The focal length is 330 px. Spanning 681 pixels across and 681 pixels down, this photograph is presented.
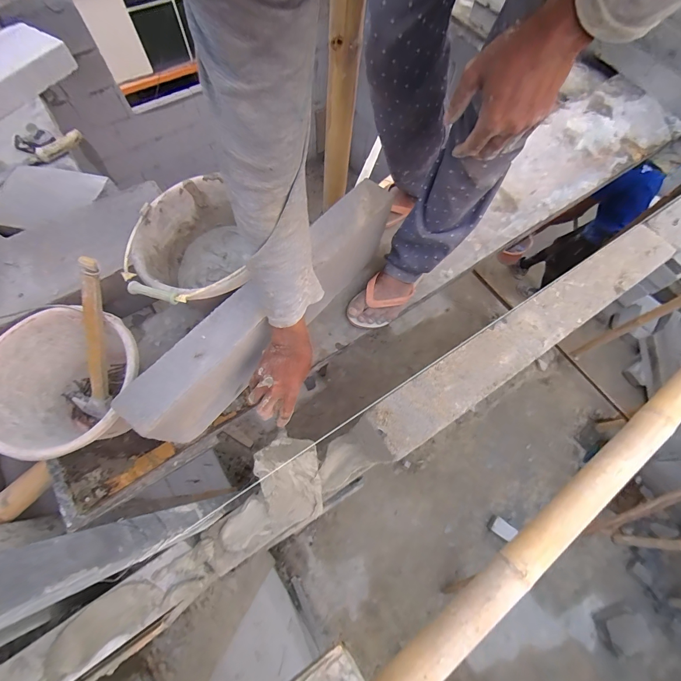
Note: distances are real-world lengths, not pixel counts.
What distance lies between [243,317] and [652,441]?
97.7cm

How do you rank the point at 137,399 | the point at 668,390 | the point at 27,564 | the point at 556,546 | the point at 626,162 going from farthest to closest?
the point at 626,162, the point at 668,390, the point at 556,546, the point at 137,399, the point at 27,564

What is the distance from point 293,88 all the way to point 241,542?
1.989 ft

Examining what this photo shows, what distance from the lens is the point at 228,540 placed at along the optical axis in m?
0.535

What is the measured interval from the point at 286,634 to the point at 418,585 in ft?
3.059

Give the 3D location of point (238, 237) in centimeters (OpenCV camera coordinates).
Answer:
(-22.6, -22.7, 72.8)

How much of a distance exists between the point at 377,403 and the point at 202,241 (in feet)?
1.798

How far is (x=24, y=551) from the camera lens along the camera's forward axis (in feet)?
0.685

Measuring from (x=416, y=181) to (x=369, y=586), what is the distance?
263.8 cm

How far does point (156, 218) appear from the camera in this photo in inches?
24.76

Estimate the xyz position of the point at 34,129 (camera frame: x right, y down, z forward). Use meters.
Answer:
(-0.939, -0.647, 1.012)

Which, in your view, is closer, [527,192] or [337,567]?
[527,192]

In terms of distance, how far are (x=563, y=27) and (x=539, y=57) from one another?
2.4 centimetres

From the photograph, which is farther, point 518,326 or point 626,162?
point 626,162

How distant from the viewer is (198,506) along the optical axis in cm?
49.6

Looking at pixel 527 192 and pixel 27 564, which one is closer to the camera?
pixel 27 564

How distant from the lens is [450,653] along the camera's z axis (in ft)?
2.043

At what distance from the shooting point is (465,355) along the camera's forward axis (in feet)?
1.516

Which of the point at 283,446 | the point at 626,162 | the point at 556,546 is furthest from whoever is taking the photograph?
the point at 626,162

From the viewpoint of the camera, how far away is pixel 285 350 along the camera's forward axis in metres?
0.518

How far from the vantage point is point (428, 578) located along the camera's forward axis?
2.325m

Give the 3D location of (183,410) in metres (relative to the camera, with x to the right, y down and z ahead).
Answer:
(-0.245, 0.109, 0.515)

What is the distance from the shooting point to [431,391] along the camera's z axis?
0.442m
